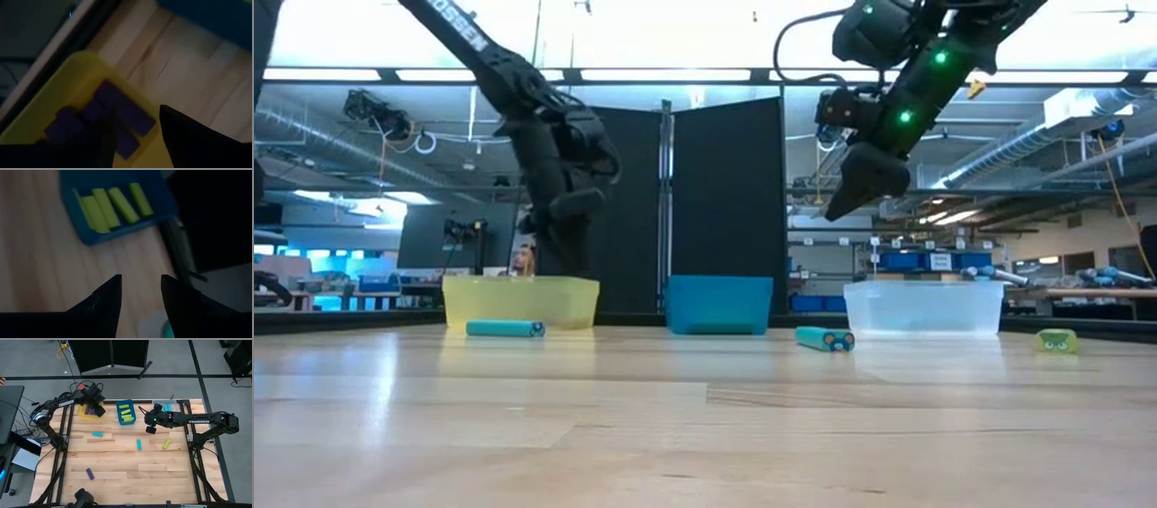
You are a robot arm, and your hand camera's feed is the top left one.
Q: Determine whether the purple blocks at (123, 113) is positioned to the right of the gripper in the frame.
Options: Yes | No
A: No
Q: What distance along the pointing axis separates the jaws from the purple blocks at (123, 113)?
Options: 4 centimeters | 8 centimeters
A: 4 centimeters
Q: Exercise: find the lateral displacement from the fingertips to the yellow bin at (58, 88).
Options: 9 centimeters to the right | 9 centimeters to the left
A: 9 centimeters to the left
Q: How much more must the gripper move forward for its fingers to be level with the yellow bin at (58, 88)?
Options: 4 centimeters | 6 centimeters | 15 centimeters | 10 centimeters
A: 6 centimeters
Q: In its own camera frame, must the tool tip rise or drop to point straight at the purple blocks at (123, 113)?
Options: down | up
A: down
